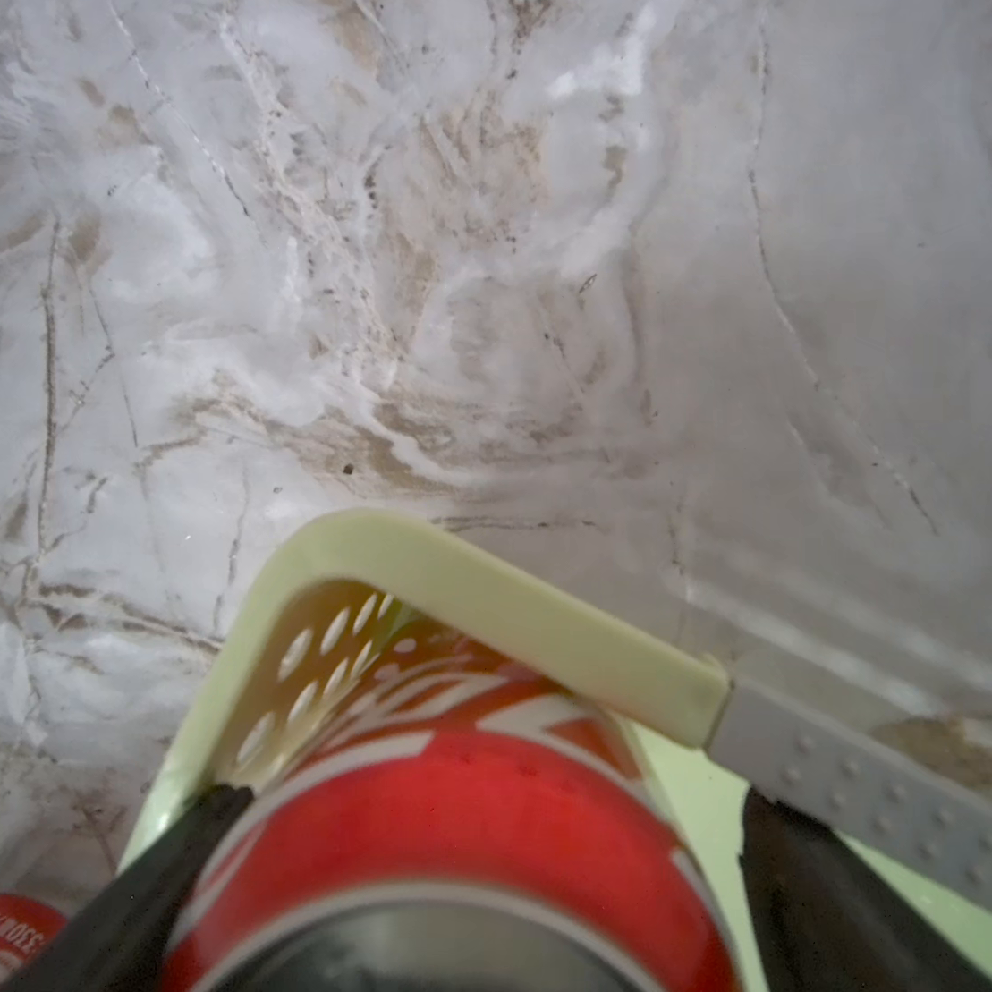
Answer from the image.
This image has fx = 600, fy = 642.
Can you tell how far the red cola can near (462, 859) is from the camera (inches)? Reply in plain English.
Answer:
Its depth is about 2.2 in.
